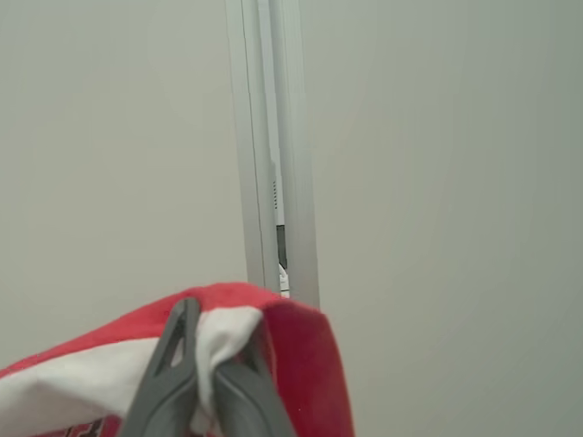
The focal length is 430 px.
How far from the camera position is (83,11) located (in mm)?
496

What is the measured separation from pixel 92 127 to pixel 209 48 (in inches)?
6.56

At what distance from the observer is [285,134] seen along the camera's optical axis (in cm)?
47.9

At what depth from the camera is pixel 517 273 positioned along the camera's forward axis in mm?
450

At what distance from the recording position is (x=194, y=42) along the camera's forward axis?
48.3 cm

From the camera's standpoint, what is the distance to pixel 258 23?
1.541 ft

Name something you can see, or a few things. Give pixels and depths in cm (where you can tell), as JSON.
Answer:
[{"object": "wall post", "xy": [299, 143], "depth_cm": 47.9}, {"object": "garment", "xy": [300, 421]}, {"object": "white band", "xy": [14, 410]}]

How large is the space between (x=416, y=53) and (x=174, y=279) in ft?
1.126

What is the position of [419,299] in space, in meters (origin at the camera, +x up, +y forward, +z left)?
(-0.085, 0.463, -0.128)

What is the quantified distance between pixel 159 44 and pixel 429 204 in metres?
0.340

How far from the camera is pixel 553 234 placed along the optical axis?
448 millimetres

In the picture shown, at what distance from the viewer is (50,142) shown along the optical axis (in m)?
0.501

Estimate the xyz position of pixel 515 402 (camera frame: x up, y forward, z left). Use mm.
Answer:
(-180, 441, -215)

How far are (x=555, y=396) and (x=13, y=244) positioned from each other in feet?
2.080

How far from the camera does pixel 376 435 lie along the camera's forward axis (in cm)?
45.8

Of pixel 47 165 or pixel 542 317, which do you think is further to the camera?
pixel 47 165
